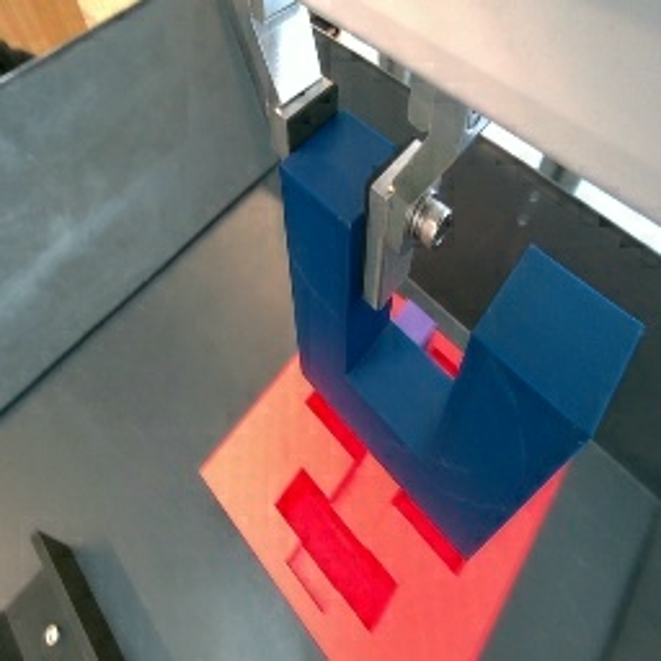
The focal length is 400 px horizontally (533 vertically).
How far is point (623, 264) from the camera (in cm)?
32.7
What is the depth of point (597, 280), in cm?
34.6
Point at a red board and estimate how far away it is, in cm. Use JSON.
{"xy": [365, 571], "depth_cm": 34.5}
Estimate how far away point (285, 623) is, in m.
0.346
